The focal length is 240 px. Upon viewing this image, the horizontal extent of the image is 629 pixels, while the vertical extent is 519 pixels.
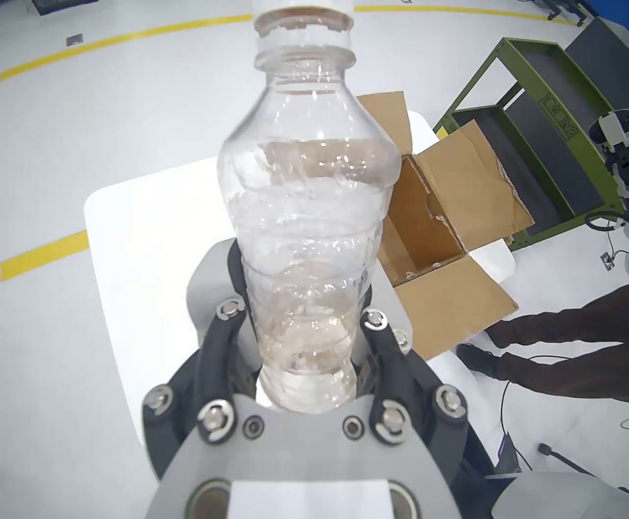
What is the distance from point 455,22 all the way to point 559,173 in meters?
2.428

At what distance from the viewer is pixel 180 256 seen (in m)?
0.517

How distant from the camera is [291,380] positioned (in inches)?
4.50

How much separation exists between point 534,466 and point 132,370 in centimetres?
182.1

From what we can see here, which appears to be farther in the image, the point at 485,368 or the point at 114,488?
the point at 485,368

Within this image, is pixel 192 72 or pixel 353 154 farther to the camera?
pixel 192 72

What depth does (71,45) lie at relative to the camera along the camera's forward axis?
1.366 metres

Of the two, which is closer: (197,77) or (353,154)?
(353,154)

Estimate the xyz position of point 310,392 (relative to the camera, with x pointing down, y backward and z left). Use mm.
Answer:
(66, -116, -2)

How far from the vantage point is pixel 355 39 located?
1799 millimetres

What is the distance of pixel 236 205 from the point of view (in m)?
0.082

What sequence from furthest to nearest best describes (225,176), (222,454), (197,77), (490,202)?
(197,77) → (490,202) → (225,176) → (222,454)

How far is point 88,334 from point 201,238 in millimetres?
887

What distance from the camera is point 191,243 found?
52.9 cm

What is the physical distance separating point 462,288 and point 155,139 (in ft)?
5.195

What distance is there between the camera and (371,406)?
2.54 inches

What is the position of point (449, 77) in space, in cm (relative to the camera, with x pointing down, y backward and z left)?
(-152.4, -184.7, -119.2)

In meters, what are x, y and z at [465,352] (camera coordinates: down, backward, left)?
(0.460, -1.150, -0.800)

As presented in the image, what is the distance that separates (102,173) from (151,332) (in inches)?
46.91

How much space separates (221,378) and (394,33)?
284.0 cm

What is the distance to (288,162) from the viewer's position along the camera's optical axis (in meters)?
0.072

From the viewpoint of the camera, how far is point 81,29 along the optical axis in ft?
4.651

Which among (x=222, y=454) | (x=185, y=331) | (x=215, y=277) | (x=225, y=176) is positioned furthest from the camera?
(x=185, y=331)
